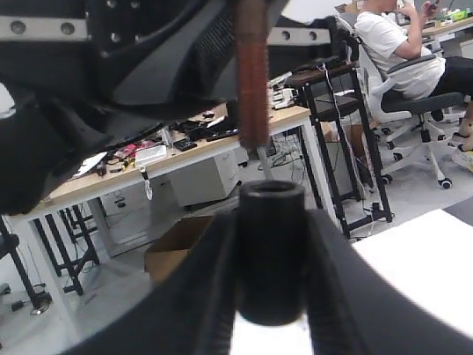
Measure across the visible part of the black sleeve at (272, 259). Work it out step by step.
Real size ≈ 3.5 cm
Opposite edges: (272, 180), (272, 325)
Size in the image = 325 − 180 = 145 px
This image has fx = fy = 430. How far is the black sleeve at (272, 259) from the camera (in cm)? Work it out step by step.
Distance = focal length × real size ÷ size in the image = 430 × 3.5 ÷ 145 = 10.4 cm
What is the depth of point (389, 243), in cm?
70.3
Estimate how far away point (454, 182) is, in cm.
235.1
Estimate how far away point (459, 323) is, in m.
0.505
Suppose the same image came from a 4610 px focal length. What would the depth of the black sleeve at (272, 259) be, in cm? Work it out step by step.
Distance = focal length × real size ÷ size in the image = 4610 × 3.5 ÷ 145 = 111.3 cm
